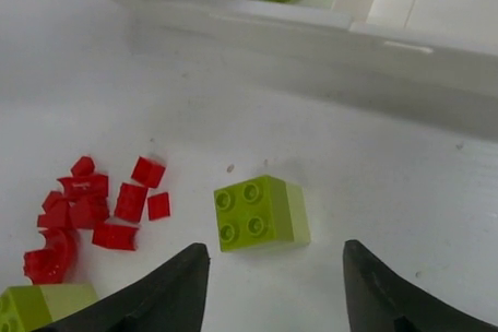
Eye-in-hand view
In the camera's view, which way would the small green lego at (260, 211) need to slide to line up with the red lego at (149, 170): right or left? left
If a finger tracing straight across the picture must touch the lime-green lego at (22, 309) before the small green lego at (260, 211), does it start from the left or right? left
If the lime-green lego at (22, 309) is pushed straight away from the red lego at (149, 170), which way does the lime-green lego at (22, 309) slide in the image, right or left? left
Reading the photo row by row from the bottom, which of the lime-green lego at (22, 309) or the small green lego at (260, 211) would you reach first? the lime-green lego
